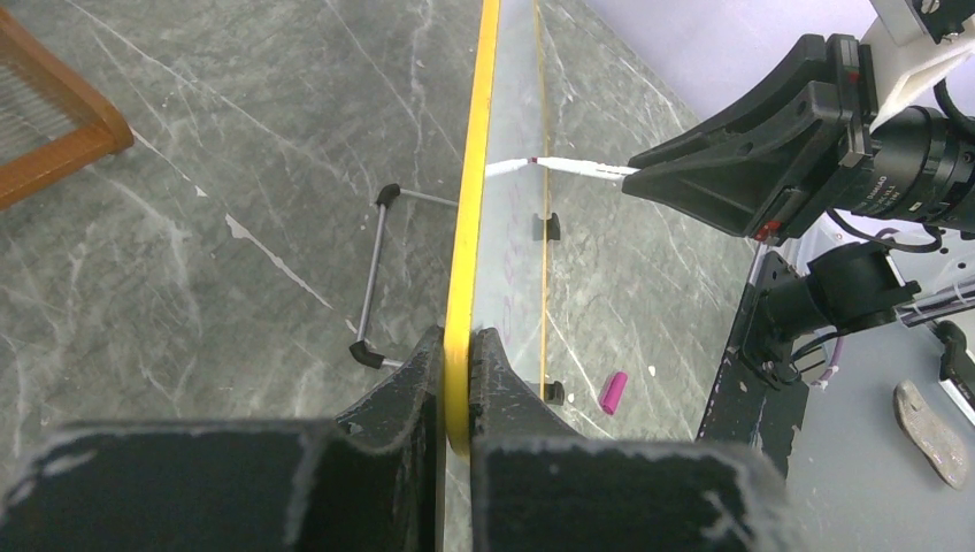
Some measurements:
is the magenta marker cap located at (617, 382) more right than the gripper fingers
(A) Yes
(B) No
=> (A) Yes
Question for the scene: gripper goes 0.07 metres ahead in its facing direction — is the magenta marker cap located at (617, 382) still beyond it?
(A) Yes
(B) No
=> (A) Yes
